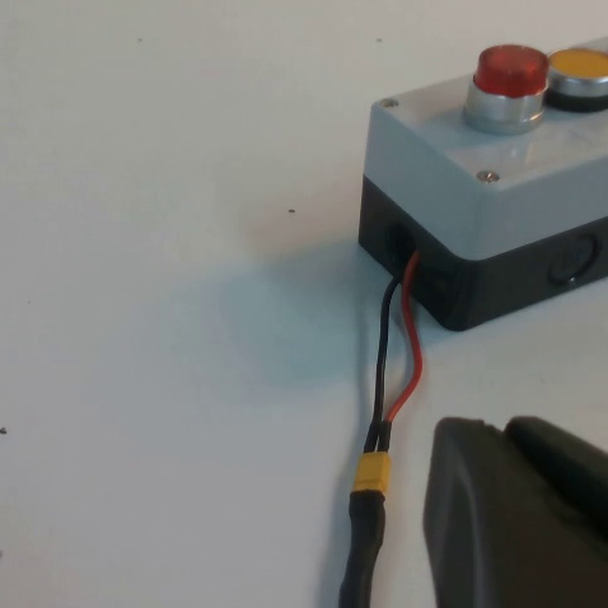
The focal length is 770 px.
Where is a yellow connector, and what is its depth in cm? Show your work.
Pixel: (373, 476)
Opposite edges: (356, 470), (389, 474)
Size in the image = √((389 - 356)² + (474 - 470)²) = 33 px
Real size ≈ 1.0 cm
Depth = focal length × real size / size in the image = 770 × 1.0 / 33 = 23.3 cm
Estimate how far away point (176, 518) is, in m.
0.24
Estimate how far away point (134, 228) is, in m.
0.36
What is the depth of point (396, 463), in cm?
25.3
